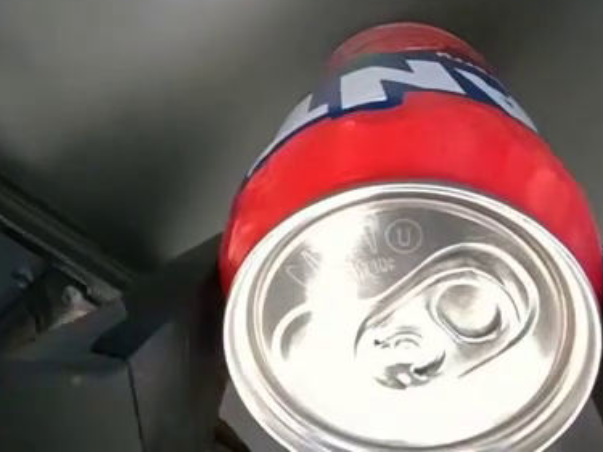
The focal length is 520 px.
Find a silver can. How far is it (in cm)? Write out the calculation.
Location: (414, 330)
Edge pixels: (225, 318), (598, 315)
Size in pixels = sqrt((598 - 225)^2 + (318 - 315)^2) = 373 px
Physical size ≈ 5.5 cm
Distance = focal length * physical size / size in pixels = 520 * 5.5 / 373 = 7.7 cm
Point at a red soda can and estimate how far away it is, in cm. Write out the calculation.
Location: (414, 267)
Edge pixels: (224, 238), (597, 236)
Size in pixels = sqrt((597 - 224)^2 + (238 - 236)^2) = 373 px
Physical size ≈ 5.8 cm
Distance = focal length * physical size / size in pixels = 520 * 5.8 / 373 = 8.1 cm
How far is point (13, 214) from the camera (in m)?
0.216
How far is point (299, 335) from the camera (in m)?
0.083
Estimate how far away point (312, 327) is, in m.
0.082
